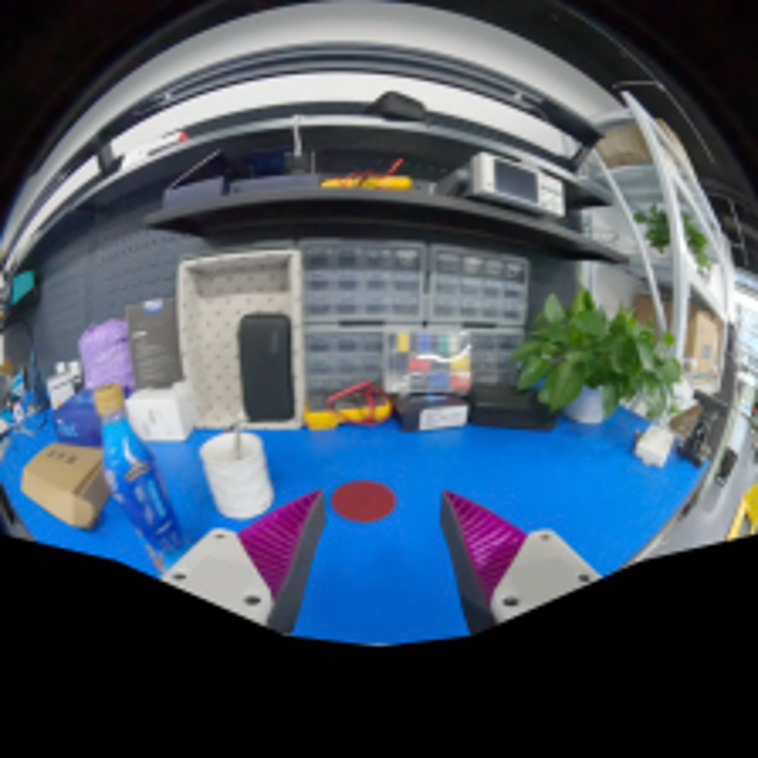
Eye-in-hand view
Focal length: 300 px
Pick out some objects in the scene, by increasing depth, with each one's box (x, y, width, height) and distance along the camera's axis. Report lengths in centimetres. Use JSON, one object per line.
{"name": "white ribbed cup", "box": [200, 433, 74, 85], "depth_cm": 31.0}
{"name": "red round coaster", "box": [332, 481, 64, 40], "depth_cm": 38.9}
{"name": "green potted plant", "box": [514, 288, 166, 135], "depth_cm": 46.3}
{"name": "white box", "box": [125, 382, 71, 58], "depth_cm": 46.4}
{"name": "black rectangular case", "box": [240, 315, 54, 108], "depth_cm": 51.9}
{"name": "beige fabric bin", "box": [176, 250, 129, 180], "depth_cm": 54.5}
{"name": "black rectangular case", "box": [470, 382, 88, 48], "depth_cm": 58.3}
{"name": "clear plastic drawer cabinet", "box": [301, 240, 125, 81], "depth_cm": 60.8}
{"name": "clear plastic drawer cabinet", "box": [426, 247, 102, 78], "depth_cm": 65.2}

